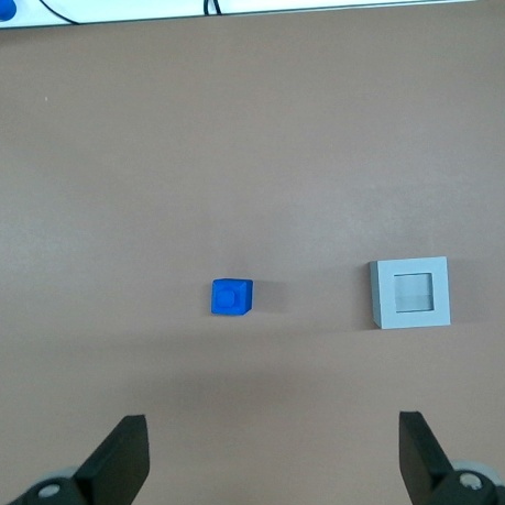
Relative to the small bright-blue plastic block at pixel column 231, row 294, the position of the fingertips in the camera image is lower.
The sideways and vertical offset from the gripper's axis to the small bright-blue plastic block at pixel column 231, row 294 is 8.8 centimeters to the left and 3.7 centimeters down.
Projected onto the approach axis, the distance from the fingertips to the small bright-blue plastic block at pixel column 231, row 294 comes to 40.3 centimeters.
